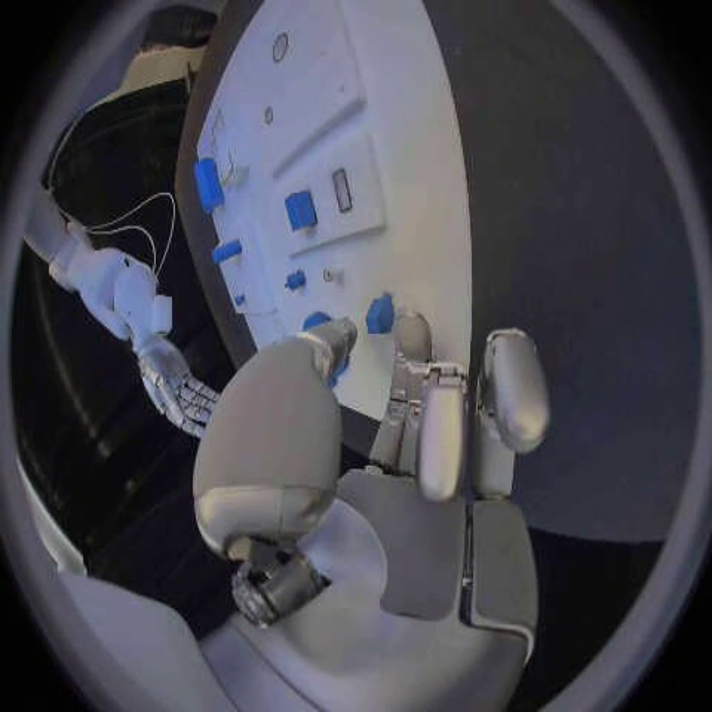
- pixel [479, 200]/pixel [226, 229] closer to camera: pixel [479, 200]
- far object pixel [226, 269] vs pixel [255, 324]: pixel [255, 324]
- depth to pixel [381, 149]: 96 mm
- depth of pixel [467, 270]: 103 mm
